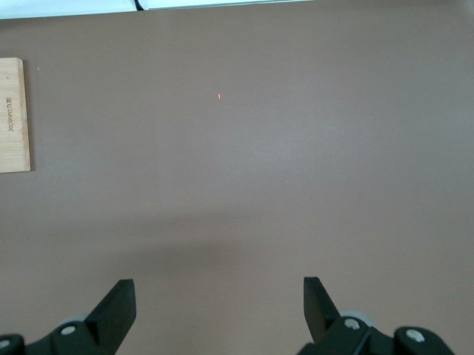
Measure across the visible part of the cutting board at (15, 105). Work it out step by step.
Physical size ≈ 23.7 cm
Opposite edges: (15, 58), (15, 171)
Size in the image = 171 - 58 = 113 px
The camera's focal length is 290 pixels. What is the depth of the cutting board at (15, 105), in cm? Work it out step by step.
Distance from the camera = focal length × physical size / size in the image = 290 × 23.7 / 113 = 60.8 cm
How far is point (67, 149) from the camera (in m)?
0.608
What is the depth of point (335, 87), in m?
0.608
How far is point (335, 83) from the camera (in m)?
0.608
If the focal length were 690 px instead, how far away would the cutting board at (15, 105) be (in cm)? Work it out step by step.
Distance from the camera = focal length × physical size / size in the image = 690 × 23.7 / 113 = 144.7 cm
